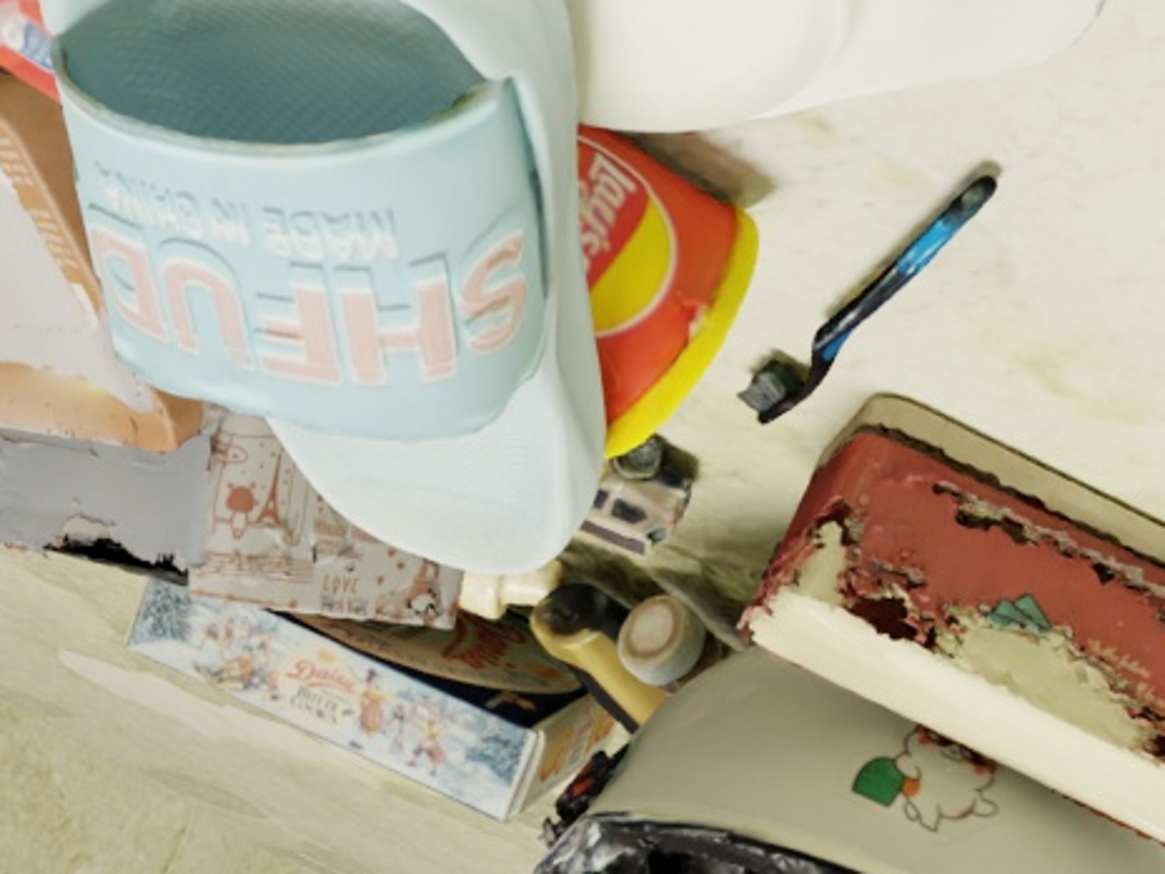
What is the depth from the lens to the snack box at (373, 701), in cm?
101.2
